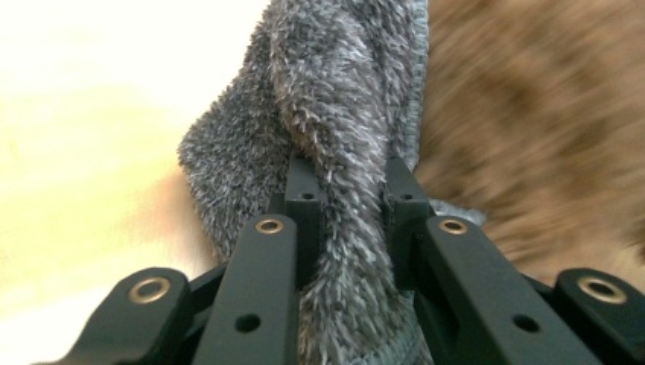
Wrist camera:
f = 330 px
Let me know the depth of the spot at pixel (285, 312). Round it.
5cm
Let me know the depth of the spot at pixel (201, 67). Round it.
23cm
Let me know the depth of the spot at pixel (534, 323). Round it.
5cm
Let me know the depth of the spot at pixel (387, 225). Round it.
8cm
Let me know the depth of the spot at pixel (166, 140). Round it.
19cm
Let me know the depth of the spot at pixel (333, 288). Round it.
8cm
